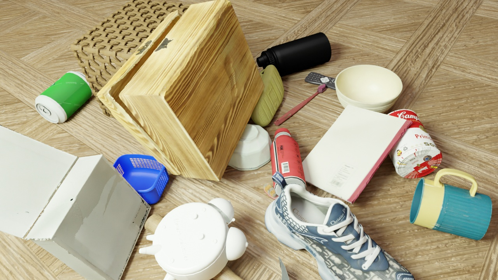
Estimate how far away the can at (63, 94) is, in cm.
95.9
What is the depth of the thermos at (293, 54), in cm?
98.8
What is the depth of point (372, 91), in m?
0.82
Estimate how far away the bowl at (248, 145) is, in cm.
79.1
